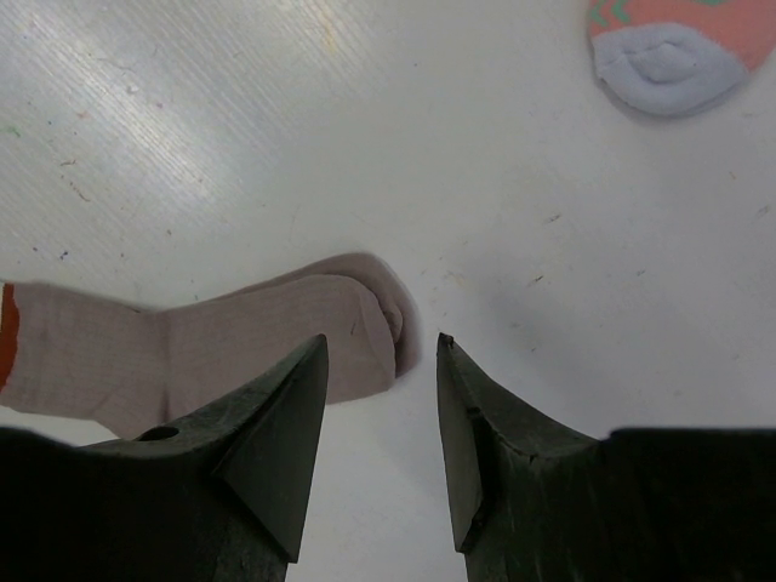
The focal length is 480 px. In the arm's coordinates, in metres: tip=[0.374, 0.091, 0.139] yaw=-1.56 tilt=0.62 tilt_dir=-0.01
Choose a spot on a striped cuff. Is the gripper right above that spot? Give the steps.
Striped cuff: pixel (9, 312)
Where the gripper would land: (387, 263)
Error right in the image: about -0.216 m
Error up in the image: about -0.025 m
Image right, in the arm's axes = (cos(yaw), sin(yaw)) = (cos(-1.56), sin(-1.56)) = (0.011, -1.000)
Image up, in the arm's axes = (-sin(yaw), cos(yaw)) = (1.000, 0.011)
Move = error right * image right + error up * image up = -0.216 * (0.011, -1.000) + (-0.025) * (1.000, 0.011) = (-0.027, 0.216) m
Target = tip + move = (0.374, 0.091) + (-0.027, 0.216) = (0.347, 0.307) m
Distance to move = sqrt((-0.027)^2 + 0.216^2) = 0.218 m
Lined up (within 0.02 m)? 0.218 >= 0.02, so no
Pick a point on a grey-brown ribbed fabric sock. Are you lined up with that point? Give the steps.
Grey-brown ribbed fabric sock: pixel (81, 357)
Where the gripper would land: (387, 263)
Error right in the image: about -0.181 m
Error up in the image: about -0.053 m
Image right, in the arm's axes = (cos(yaw), sin(yaw)) = (cos(-1.56), sin(-1.56)) = (0.011, -1.000)
Image up, in the arm's axes = (-sin(yaw), cos(yaw)) = (1.000, 0.011)
Move = error right * image right + error up * image up = -0.181 * (0.011, -1.000) + (-0.053) * (1.000, 0.011) = (-0.055, 0.180) m
Target = tip + move = (0.374, 0.091) + (-0.055, 0.180) = (0.319, 0.271) m
Distance to move = sqrt((-0.055)^2 + 0.180^2) = 0.188 m
Lined up (within 0.02 m)? 0.188 >= 0.02, so no
